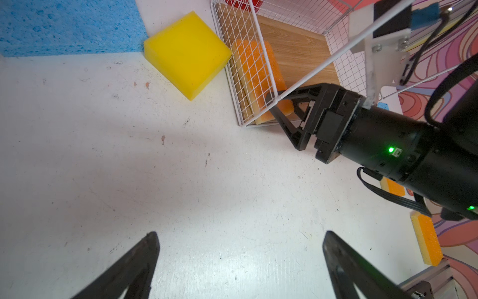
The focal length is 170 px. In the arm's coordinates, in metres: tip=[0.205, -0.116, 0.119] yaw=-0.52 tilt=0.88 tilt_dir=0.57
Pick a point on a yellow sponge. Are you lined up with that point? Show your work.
Yellow sponge: pixel (186, 51)
Spot straight below the gripper: (189, 221)
Gap right in the picture ≈ -0.026 m
Gap up in the picture ≈ 0.184 m
Picture right, in the arm's axes = (cos(yaw), sin(yaw)) = (cos(-0.52), sin(-0.52)) = (0.868, -0.497)
Picture up, in the arm's axes = (-sin(yaw), cos(yaw)) = (0.497, 0.868)
Move = gap right × picture right + gap up × picture up = -0.026 × (0.868, -0.497) + 0.184 × (0.497, 0.868) = (0.069, 0.173) m
New position = tip + move = (0.205, -0.116) + (0.069, 0.173) = (0.274, 0.057) m
Length of the move = √(0.069² + 0.173²) = 0.186 m
Lined up (within 0.02 m)? 0.186 ≥ 0.02, so no
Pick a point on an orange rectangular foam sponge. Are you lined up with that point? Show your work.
Orange rectangular foam sponge: pixel (248, 55)
Spot straight below the gripper: (189, 221)
Gap right in the picture ≈ 0.052 m
Gap up in the picture ≈ 0.201 m
Picture right, in the arm's axes = (cos(yaw), sin(yaw)) = (cos(-0.52), sin(-0.52)) = (0.868, -0.497)
Picture up, in the arm's axes = (-sin(yaw), cos(yaw)) = (0.497, 0.868)
Move = gap right × picture right + gap up × picture up = 0.052 × (0.868, -0.497) + 0.201 × (0.497, 0.868) = (0.145, 0.149) m
New position = tip + move = (0.205, -0.116) + (0.145, 0.149) = (0.350, 0.033) m
Length of the move = √(0.145² + 0.149²) = 0.208 m
Lined up (within 0.02 m)? 0.208 ≥ 0.02, so no
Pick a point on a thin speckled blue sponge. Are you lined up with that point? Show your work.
Thin speckled blue sponge: pixel (47, 27)
Spot straight below the gripper: (189, 221)
Gap right in the picture ≈ -0.146 m
Gap up in the picture ≈ 0.165 m
Picture right, in the arm's axes = (cos(yaw), sin(yaw)) = (cos(-0.52), sin(-0.52)) = (0.868, -0.497)
Picture up, in the arm's axes = (-sin(yaw), cos(yaw)) = (0.497, 0.868)
Move = gap right × picture right + gap up × picture up = -0.146 × (0.868, -0.497) + 0.165 × (0.497, 0.868) = (-0.045, 0.216) m
New position = tip + move = (0.205, -0.116) + (-0.045, 0.216) = (0.160, 0.100) m
Length of the move = √((-0.045)² + 0.216²) = 0.221 m
Lined up (within 0.02 m)? 0.221 ≥ 0.02, so no
